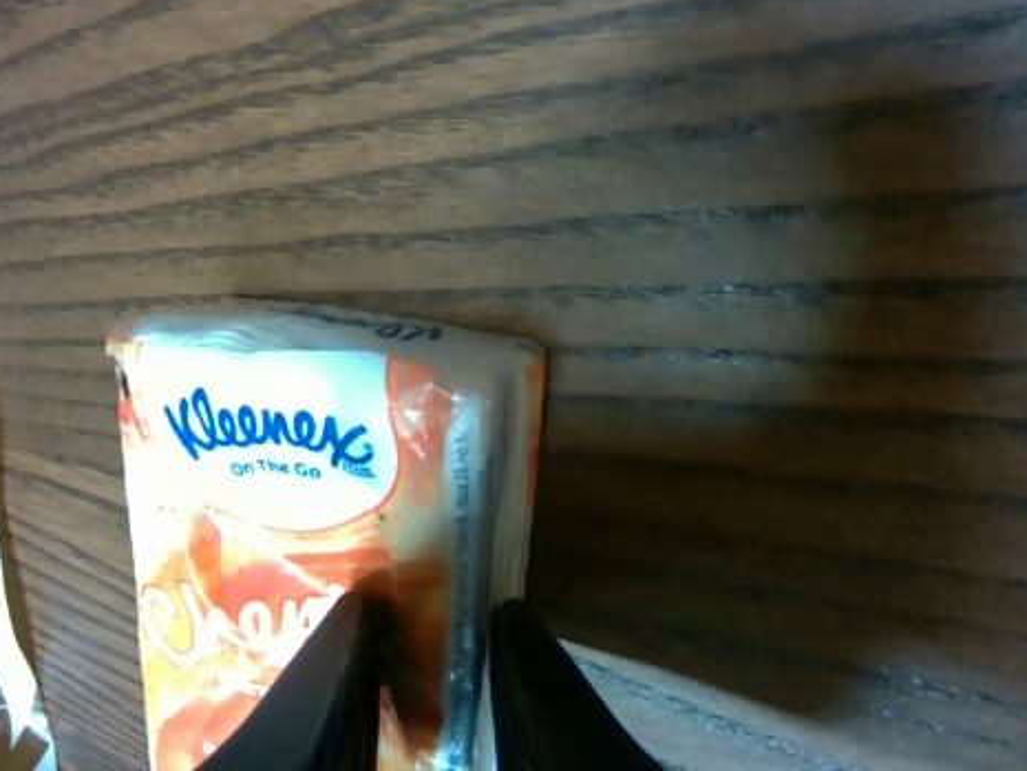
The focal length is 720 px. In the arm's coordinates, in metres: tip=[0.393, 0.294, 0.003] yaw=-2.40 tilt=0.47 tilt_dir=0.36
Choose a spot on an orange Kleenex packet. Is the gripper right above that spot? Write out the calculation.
Orange Kleenex packet: pixel (297, 484)
Where the gripper would land: (442, 633)
Error right in the picture ≈ -0.014 m
Error up in the picture ≈ 0.023 m
Picture right, in the arm's axes = (cos(yaw), sin(yaw)) = (cos(-2.40), sin(-2.40)) = (-0.737, -0.675)
Picture up, in the arm's axes = (-sin(yaw), cos(yaw)) = (0.675, -0.737)
Move = error right · picture right + error up · picture up = -0.014 · (-0.737, -0.675) + 0.023 · (0.675, -0.737) = (0.026, -0.008) m
New position = tip + move = (0.393, 0.294) + (0.026, -0.008) = (0.419, 0.286) m
Length of the move = √(0.026² + (-0.008)²) = 0.027 m
Lined up (within 0.02 m)? 0.027 ≥ 0.02, so no
